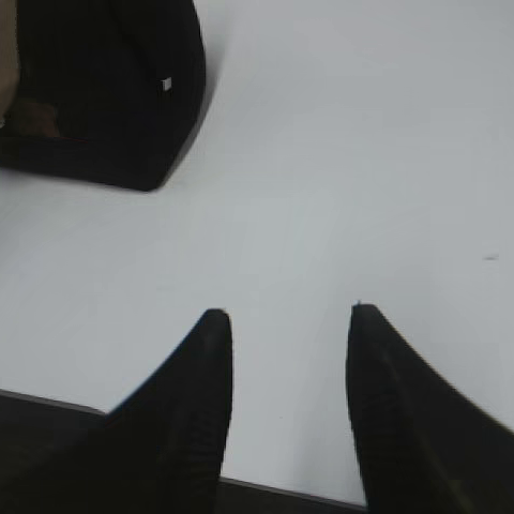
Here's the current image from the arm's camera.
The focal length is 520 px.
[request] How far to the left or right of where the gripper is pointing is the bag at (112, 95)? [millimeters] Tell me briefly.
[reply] Close to 118 mm to the left.
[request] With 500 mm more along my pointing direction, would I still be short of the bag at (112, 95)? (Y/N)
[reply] N
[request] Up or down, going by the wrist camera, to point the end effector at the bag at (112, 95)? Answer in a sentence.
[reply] That's a move up.
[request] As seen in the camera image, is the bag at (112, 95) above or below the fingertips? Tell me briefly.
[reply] The bag at (112, 95) appears above the fingertips in the camera image.
